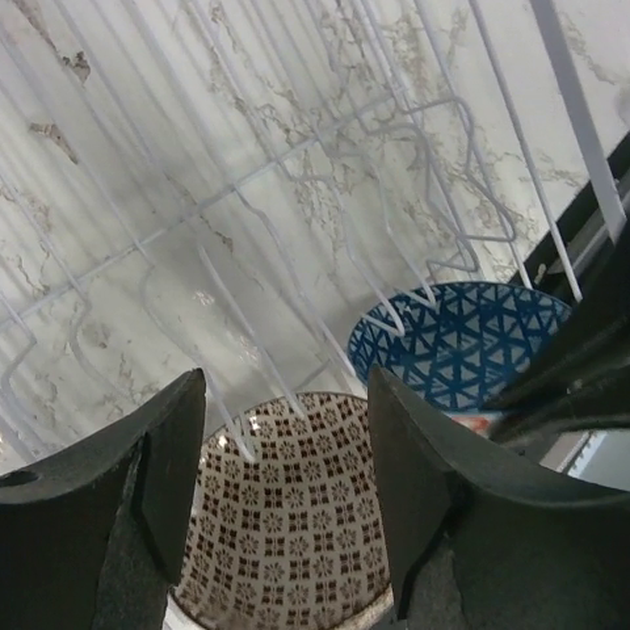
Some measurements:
Sideways, where's the blue-lined bowl at pixel column 465, row 344 compared to the fingertips?
[1] right by 10.5 cm [2] left by 10.5 cm
-> [1] right by 10.5 cm
Sideways, where's the dish rack at pixel column 124, row 193 compared to the fingertips?
[1] left by 8.2 cm [2] right by 8.2 cm
-> [1] left by 8.2 cm
How far is the brown-white patterned bowl at pixel column 285, row 551 from me, looking through this camera?
[1] 5.2 cm [2] 24.4 cm [3] 52.6 cm [4] 11.3 cm
-> [2] 24.4 cm
how far do the fingers have to go forward to get to the blue-lined bowl at pixel column 465, row 344
[1] 2.7 cm [2] 1.4 cm [3] 10.1 cm [4] 5.2 cm
-> [3] 10.1 cm
